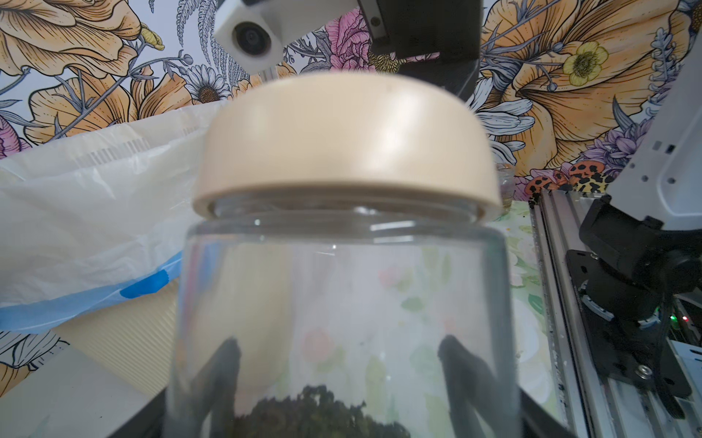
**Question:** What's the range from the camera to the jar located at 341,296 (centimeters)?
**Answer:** Its depth is about 5.1cm.

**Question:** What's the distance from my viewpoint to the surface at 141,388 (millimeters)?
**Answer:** 289mm from the camera.

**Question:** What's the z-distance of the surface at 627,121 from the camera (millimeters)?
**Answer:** 463mm from the camera.

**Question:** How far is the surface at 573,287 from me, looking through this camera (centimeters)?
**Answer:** The surface at 573,287 sits about 35.4cm away.

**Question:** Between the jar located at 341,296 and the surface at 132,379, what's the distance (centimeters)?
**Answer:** Best guess: 36.2cm.

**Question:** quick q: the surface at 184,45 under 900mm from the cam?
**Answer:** Yes.

